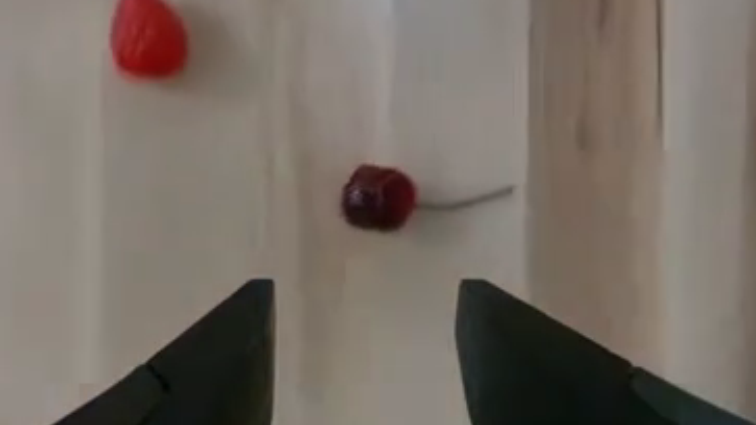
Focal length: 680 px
Quick check: width of the small dark red cherry? A rough figure will do. Use a full sentence. -> From the image, the width of the small dark red cherry is estimated at 2 centimeters.
How much distance separates the camera from the small dark red cherry? A rough figure will do. Use a full sentence. -> The camera sees the small dark red cherry at a depth of 19 centimeters.
